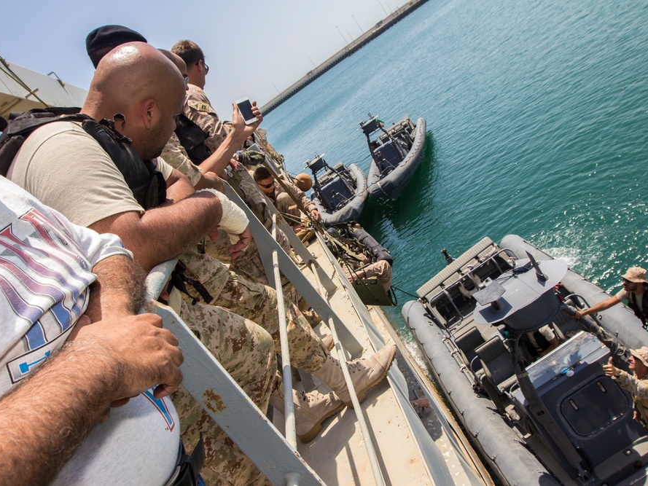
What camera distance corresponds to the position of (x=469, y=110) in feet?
93.0

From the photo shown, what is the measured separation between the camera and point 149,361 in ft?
4.01

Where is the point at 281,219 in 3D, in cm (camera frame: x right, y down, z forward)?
(-49, -27, 545)

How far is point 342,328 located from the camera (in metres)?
3.89

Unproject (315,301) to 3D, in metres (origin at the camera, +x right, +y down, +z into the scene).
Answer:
(-0.06, 0.46, 3.67)

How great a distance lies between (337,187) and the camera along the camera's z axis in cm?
2425

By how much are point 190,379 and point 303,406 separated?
188cm

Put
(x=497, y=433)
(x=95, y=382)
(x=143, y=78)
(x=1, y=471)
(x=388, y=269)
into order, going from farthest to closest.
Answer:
1. (x=388, y=269)
2. (x=497, y=433)
3. (x=143, y=78)
4. (x=95, y=382)
5. (x=1, y=471)

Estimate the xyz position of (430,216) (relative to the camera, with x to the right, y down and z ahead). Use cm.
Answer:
(465, -118, 2003)

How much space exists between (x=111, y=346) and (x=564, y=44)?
3173cm

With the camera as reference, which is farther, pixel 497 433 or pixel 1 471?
pixel 497 433

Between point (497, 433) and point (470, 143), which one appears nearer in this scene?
point (497, 433)

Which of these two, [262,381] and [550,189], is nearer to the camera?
[262,381]

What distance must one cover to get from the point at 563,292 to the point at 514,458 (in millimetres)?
3558

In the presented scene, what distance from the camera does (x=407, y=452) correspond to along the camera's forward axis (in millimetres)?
2865

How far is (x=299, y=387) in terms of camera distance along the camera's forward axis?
399 centimetres

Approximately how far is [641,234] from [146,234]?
12.6m

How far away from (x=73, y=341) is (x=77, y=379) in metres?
0.16

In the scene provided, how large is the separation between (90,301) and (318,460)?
2.29 meters

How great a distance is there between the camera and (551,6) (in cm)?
3838

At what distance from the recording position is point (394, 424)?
10.2 ft

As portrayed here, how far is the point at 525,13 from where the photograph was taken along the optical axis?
4246 centimetres

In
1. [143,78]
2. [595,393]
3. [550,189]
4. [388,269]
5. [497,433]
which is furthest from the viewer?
[550,189]
